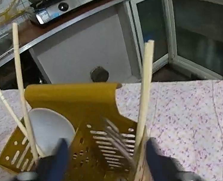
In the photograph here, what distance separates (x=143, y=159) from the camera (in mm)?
151

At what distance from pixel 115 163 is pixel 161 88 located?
193mm

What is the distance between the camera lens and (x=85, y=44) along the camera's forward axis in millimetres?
1052

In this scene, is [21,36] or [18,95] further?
[21,36]

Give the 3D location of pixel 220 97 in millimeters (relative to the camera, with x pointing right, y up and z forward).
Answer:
(207, -12, 306)

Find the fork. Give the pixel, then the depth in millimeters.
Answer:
[118,140], 190 millimeters

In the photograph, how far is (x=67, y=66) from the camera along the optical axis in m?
1.039

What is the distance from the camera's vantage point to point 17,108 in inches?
17.34

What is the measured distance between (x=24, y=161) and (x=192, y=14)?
3.979 feet

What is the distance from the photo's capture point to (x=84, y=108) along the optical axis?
171 millimetres

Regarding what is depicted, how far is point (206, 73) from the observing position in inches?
47.33

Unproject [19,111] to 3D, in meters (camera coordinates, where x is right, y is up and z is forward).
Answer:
(-0.234, -0.052, 0.428)

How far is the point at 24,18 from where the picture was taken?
47.12 inches

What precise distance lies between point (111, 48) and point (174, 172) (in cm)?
114.3

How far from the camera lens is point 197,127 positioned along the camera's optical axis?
0.918 feet

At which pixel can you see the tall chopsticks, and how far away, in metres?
(145, 87), 0.141 metres

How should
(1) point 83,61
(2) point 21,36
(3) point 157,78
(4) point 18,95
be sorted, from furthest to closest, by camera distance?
(3) point 157,78, (1) point 83,61, (2) point 21,36, (4) point 18,95

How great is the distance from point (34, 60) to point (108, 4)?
0.492 metres

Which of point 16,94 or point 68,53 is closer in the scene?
point 16,94

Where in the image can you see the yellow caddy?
(105, 159)
